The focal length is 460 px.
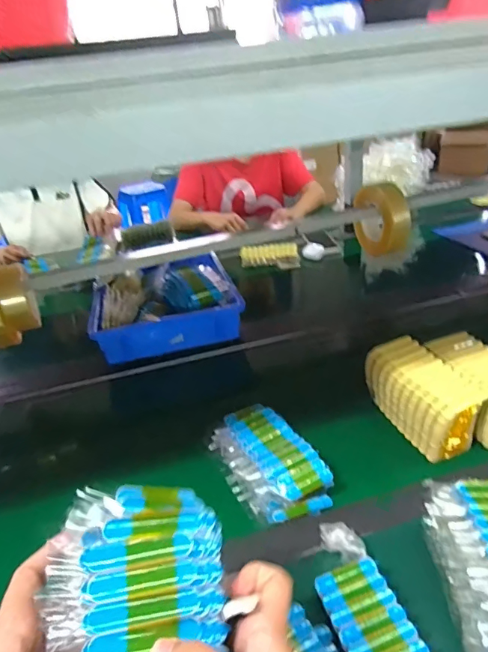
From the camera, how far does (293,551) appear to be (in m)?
0.493

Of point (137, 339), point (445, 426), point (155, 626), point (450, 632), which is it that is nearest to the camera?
point (155, 626)

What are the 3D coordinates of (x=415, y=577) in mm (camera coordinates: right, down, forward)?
(174, 255, 466)

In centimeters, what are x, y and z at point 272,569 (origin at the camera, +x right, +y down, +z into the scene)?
(2.0, 16.7, 31.4)

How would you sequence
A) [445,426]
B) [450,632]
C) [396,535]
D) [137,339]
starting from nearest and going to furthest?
[450,632]
[396,535]
[445,426]
[137,339]

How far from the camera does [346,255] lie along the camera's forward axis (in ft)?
4.796

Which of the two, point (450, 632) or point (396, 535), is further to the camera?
point (396, 535)

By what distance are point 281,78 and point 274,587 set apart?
1.191ft

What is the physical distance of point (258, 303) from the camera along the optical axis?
1.844 m

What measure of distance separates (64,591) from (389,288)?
4.803ft

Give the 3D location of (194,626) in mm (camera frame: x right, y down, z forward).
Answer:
(-29, 177, 271)

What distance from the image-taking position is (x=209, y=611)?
279 millimetres

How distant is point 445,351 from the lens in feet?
2.183

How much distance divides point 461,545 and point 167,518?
288 mm

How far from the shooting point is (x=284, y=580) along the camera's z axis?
1.020ft

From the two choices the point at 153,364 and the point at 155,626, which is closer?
the point at 155,626

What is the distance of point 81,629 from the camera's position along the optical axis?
251 mm

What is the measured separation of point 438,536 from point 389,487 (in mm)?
109

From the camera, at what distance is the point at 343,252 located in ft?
4.764

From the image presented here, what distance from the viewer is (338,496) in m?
0.568

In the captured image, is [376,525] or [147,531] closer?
[147,531]

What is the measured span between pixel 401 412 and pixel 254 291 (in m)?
1.243

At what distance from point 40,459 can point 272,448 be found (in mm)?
504
